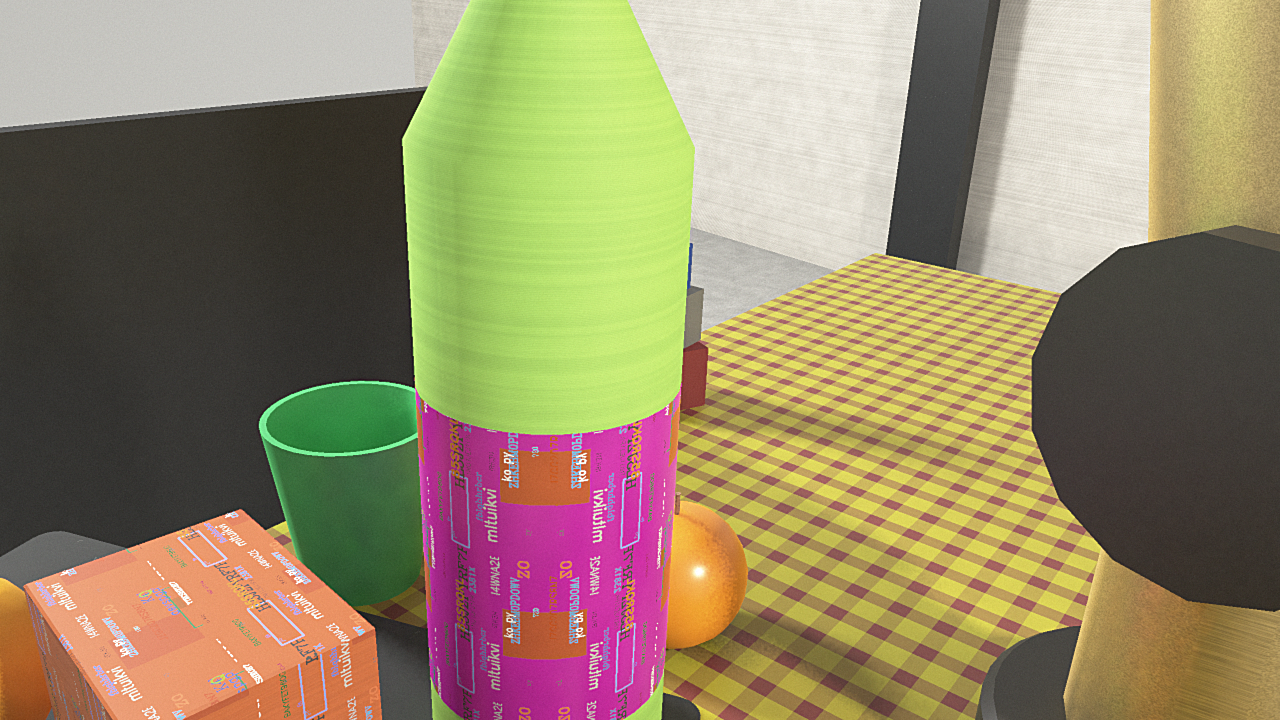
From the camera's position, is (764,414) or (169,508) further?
(169,508)

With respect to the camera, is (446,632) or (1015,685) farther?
(1015,685)

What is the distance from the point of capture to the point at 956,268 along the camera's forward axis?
3.122m

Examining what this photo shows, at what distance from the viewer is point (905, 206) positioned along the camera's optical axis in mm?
2955

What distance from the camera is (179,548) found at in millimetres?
337

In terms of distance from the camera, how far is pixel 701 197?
3.870 meters

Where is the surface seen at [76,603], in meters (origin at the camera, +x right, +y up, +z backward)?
(-0.175, -0.076, -0.307)

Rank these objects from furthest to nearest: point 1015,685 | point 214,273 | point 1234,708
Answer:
point 214,273 > point 1015,685 > point 1234,708

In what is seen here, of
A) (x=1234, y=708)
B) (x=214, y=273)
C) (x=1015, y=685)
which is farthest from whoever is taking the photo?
(x=214, y=273)

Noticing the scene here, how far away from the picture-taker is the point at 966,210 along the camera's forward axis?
3050 mm

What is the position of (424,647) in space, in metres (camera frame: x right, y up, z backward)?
(-0.095, -0.127, -0.436)

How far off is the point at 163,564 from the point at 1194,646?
0.329 meters

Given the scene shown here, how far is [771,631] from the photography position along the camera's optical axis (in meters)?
0.457

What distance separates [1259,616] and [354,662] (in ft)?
0.883

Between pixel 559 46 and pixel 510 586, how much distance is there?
6.41 inches

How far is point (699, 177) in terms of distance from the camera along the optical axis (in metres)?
3.853

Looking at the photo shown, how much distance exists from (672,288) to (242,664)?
0.166 m

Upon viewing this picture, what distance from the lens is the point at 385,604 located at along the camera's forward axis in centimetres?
46.5

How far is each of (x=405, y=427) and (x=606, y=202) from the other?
25.8cm

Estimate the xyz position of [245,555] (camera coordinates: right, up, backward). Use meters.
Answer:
(-0.133, -0.066, -0.334)

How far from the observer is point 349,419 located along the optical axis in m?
0.492

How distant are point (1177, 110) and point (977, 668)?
261 mm

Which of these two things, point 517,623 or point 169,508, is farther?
point 169,508
